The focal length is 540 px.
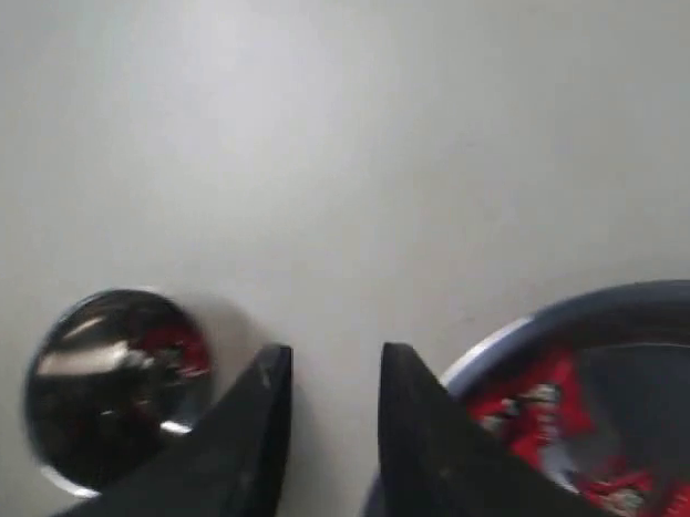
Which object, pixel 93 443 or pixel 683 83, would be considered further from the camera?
pixel 683 83

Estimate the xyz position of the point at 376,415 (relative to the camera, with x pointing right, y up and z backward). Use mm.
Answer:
(13, -68, -241)

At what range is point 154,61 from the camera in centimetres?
29.2

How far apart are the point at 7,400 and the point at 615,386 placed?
0.280 meters

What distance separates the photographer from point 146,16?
0.297m

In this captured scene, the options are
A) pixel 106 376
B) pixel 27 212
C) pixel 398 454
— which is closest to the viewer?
pixel 398 454

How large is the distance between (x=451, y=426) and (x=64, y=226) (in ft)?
0.853

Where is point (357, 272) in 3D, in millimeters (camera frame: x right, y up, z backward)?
(6, -7, -253)

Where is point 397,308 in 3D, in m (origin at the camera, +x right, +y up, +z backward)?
(0.023, -0.022, -0.247)

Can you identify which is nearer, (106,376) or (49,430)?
(49,430)

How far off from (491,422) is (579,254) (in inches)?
3.23

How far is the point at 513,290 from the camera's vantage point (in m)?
0.240

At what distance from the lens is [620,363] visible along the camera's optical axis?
0.737ft

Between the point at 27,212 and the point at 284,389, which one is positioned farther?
the point at 27,212

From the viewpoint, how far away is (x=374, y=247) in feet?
0.831

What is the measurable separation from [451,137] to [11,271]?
233mm

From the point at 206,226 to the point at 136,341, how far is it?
0.069 meters

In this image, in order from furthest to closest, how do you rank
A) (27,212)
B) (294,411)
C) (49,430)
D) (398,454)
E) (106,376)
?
(27,212), (294,411), (106,376), (49,430), (398,454)

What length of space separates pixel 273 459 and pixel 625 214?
20.2cm

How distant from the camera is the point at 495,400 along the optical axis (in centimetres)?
21.7

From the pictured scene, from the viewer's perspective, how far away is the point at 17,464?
26.6 cm

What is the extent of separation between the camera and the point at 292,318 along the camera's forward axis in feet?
0.835

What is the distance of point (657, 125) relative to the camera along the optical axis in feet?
0.789
